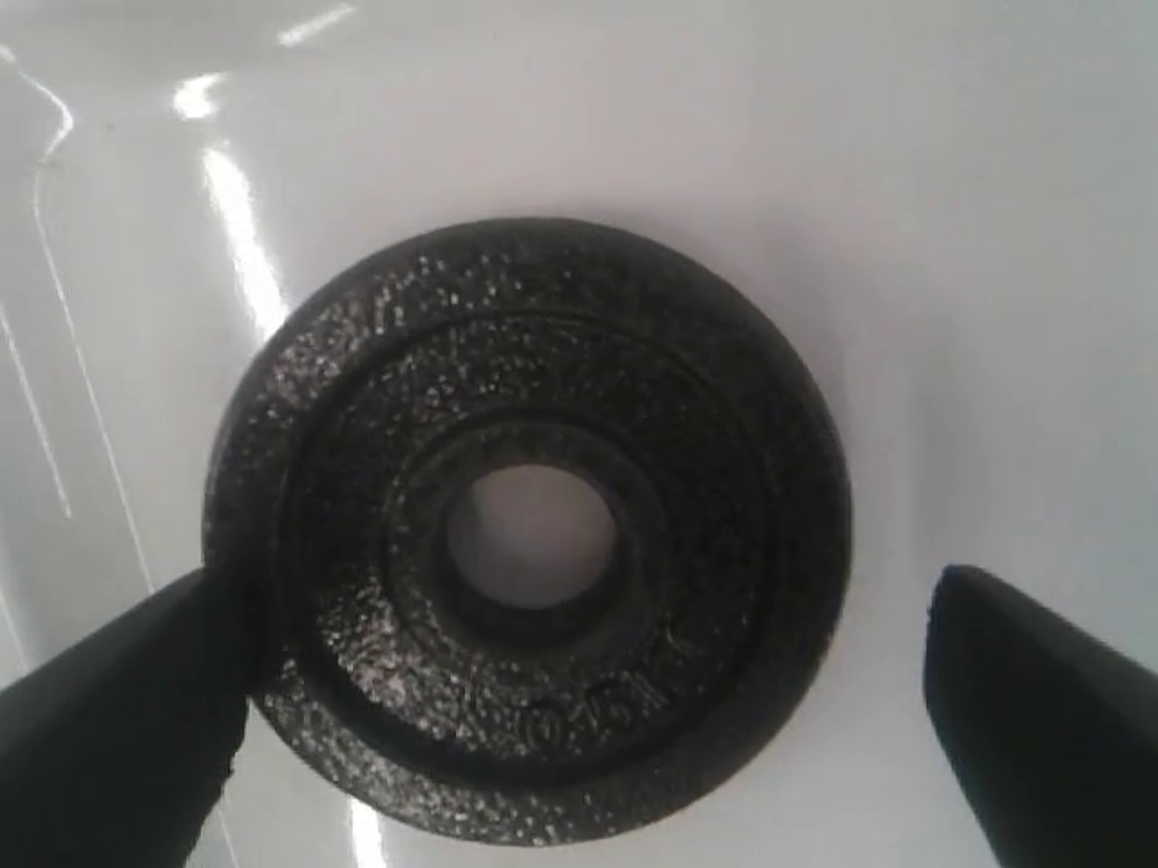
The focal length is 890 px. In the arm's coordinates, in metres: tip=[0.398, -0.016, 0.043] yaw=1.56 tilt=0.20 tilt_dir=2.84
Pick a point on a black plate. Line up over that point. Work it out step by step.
Black plate: pixel (527, 532)
Going straight down, the gripper lands at: (575, 552)
Offset right in the image ~ -0.008 m
Offset up in the image ~ 0.004 m
Image right, in the arm's axes = (cos(yaw), sin(yaw)) = (cos(1.56), sin(1.56)) = (0.011, 1.000)
Image up, in the arm's axes = (-sin(yaw), cos(yaw)) = (-1.000, 0.011)
Move = offset right * image right + offset up * image up = -0.008 * (0.011, 1.000) + 0.004 * (-1.000, 0.011) = (-0.004, -0.008) m
Goal = tip + move = (0.398, -0.016) + (-0.004, -0.008) = (0.394, -0.024) m
Distance to move = sqrt((-0.004)**2 + (-0.008)**2) = 0.009 m
Already lined up (within 0.02 m)? 0.009 < 0.02, so yes
